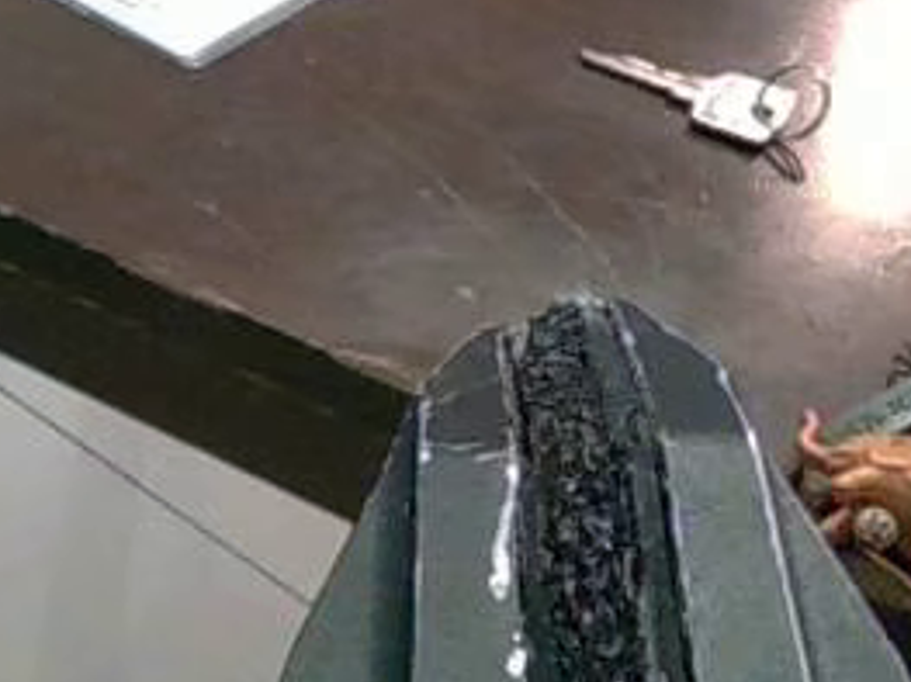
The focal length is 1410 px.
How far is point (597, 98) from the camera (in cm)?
33.7
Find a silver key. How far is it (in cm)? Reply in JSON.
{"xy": [739, 109], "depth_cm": 33.3}
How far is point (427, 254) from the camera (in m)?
0.291
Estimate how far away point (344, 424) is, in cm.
27.4
